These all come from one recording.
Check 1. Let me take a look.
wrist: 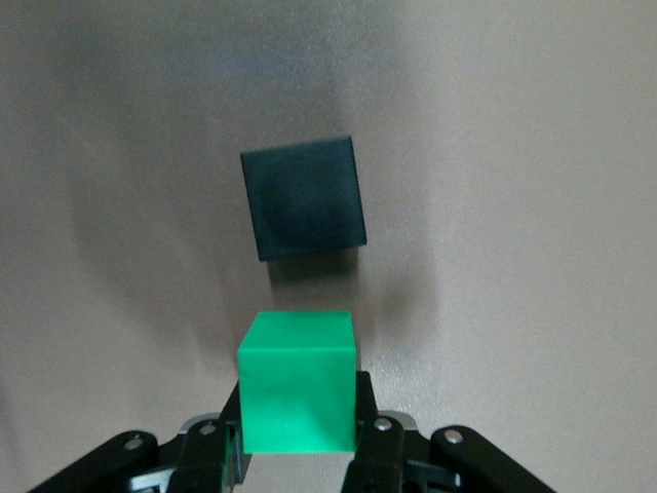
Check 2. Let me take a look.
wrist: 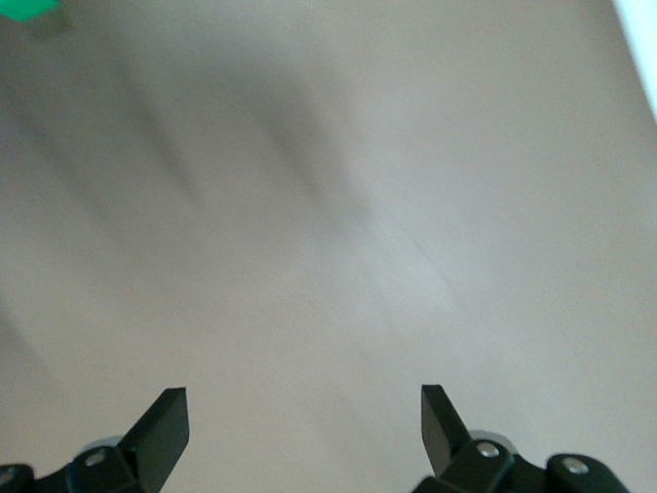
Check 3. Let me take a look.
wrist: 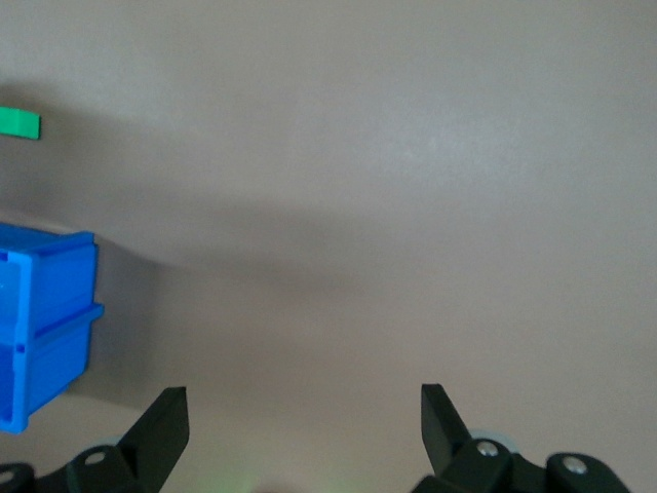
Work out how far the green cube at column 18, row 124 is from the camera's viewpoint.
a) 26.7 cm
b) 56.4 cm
b
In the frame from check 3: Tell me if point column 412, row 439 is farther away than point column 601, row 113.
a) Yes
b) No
a
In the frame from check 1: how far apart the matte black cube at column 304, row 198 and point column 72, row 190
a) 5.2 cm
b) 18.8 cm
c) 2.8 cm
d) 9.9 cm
d
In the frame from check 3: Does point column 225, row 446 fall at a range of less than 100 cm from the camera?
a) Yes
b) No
a
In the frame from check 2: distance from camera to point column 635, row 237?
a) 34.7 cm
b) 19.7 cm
a
